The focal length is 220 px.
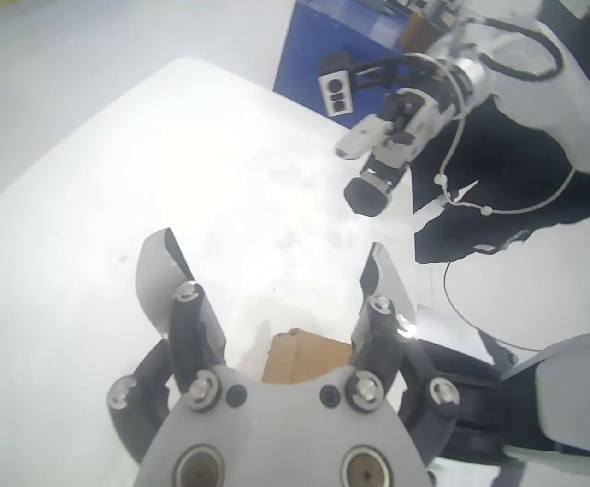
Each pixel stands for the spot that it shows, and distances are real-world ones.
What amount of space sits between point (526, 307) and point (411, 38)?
202.5cm

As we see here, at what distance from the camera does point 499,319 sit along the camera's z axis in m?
1.380

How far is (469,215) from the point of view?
2.124 feet

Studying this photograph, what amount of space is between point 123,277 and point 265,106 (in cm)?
42.8

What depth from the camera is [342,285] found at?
328mm

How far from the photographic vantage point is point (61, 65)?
4.146 feet

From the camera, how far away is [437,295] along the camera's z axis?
4.241 ft

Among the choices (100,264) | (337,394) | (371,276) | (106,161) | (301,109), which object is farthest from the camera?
(301,109)

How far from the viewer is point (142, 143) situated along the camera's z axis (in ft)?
1.096

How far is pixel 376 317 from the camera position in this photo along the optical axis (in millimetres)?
85

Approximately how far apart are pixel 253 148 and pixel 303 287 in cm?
26.8

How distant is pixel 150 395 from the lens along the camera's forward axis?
0.067 m

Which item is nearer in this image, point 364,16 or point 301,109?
point 301,109

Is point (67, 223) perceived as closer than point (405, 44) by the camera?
Yes

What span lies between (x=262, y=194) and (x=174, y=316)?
0.989 ft

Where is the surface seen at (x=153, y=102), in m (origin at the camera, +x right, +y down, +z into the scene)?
(-0.238, -0.253, 0.380)

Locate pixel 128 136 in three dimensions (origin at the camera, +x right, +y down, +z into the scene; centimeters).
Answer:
(-24.8, -16.7, 33.2)

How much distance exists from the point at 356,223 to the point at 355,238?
0.031 m

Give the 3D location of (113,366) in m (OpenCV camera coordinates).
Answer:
(-0.172, 0.123, 0.208)

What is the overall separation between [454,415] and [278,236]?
0.287 metres

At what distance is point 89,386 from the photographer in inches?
7.67

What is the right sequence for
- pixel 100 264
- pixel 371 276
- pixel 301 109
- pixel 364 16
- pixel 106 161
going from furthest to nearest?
pixel 364 16
pixel 301 109
pixel 106 161
pixel 100 264
pixel 371 276

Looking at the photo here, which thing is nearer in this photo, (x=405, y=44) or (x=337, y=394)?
(x=337, y=394)
